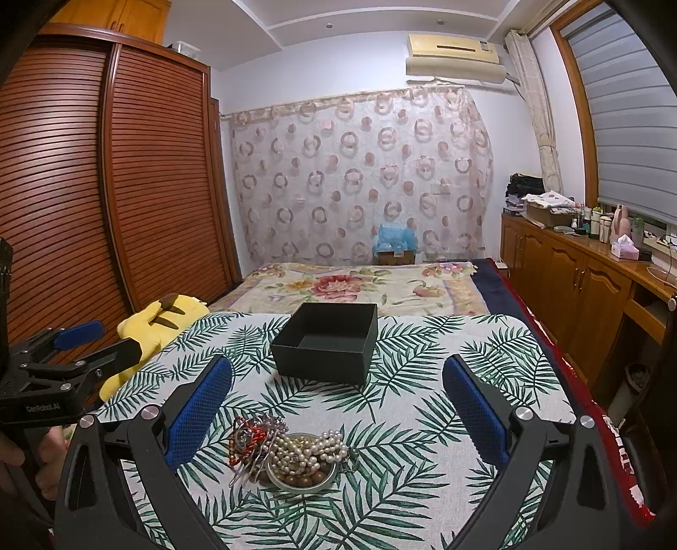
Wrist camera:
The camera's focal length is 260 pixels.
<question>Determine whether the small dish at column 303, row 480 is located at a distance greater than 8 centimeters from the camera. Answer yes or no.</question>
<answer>Yes.</answer>
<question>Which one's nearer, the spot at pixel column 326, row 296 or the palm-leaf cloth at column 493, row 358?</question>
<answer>palm-leaf cloth at column 493, row 358</answer>
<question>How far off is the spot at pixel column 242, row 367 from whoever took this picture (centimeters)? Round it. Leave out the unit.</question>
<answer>38</answer>
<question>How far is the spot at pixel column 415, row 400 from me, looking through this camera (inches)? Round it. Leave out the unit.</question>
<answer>11</answer>
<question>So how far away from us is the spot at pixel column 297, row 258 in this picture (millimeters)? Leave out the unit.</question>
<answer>2385</answer>
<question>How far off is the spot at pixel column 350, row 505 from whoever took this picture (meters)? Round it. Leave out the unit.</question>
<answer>0.17</answer>
